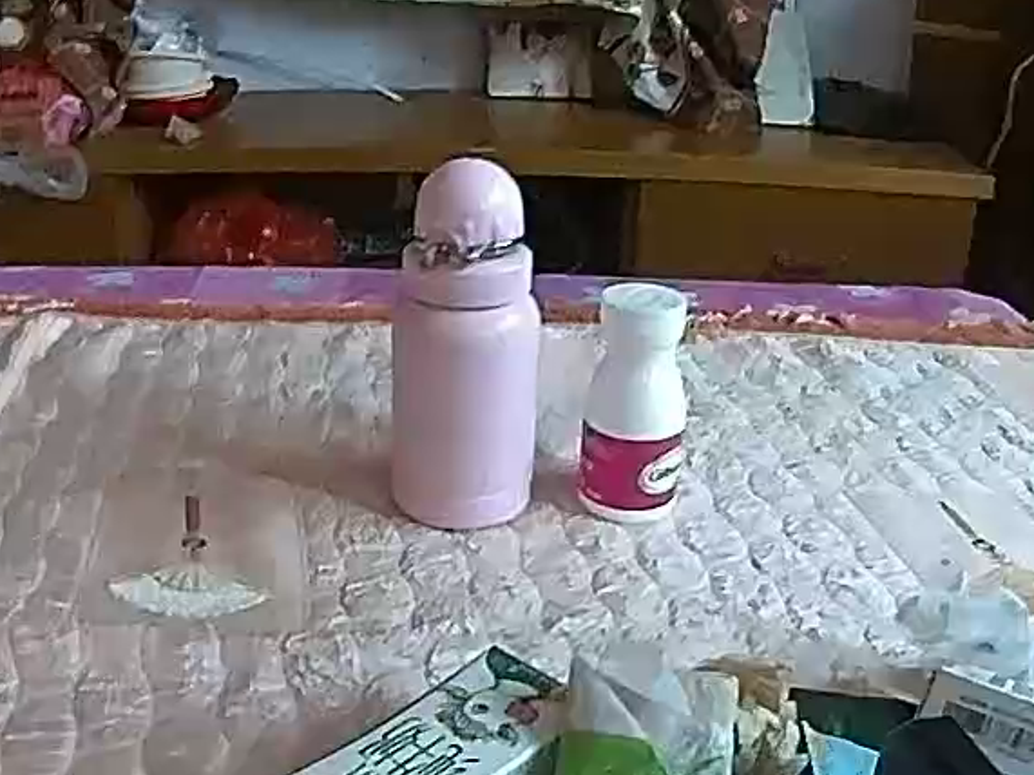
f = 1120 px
If the camera were focused on the pink bottle at (462, 352), would switching to the white-green packet at (634, 768) mean focusing nearer? yes
Which direction, right or left from the camera's perspective, does the pink bottle at (462, 352) travel if someone pushes it directly away from the white-green packet at (634, 768)? left
For the pink bottle at (462, 352) to have a larger x coordinate than the white-green packet at (634, 768), which way must the x-axis increase across the image: right or left? left
Would it be correct to say the white-green packet at (634, 768) sits farther from the lens than the small white bottle at (634, 406)? no
